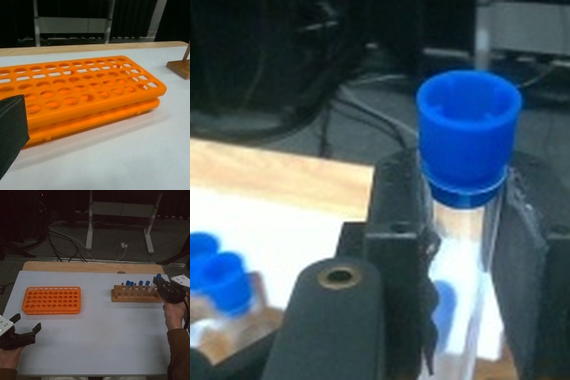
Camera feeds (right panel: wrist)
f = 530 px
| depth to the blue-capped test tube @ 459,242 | 3.3 in |
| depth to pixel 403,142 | 66.9 in |
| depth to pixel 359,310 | 2.6 in |
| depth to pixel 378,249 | 3.0 in |
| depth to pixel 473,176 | 2.9 in |
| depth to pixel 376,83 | 81.3 in |
